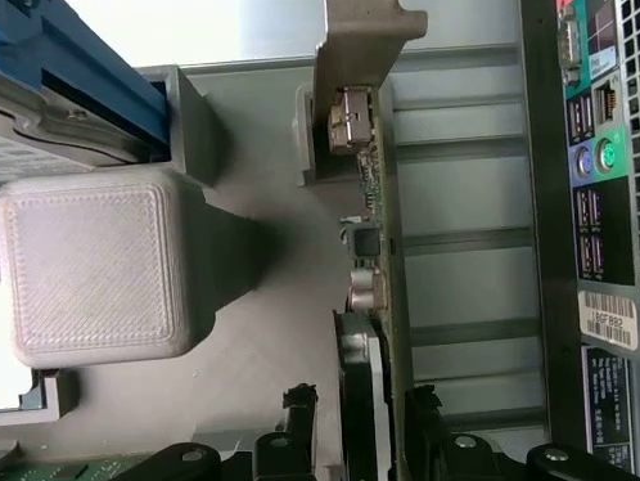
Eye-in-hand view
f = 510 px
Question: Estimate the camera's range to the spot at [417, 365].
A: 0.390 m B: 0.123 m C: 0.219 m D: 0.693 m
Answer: C

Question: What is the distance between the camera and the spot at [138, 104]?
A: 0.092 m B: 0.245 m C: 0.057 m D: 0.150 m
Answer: D

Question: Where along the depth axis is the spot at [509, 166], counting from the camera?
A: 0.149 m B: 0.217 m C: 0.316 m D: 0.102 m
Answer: B

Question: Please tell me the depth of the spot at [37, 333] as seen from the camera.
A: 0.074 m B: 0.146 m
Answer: A

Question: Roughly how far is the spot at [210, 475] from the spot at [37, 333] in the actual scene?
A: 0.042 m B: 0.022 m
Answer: A

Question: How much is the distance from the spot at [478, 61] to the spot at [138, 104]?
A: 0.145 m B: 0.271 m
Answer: A

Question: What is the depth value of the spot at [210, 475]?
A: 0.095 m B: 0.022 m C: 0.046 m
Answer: A

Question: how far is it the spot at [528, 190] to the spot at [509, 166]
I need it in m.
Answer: 0.013 m

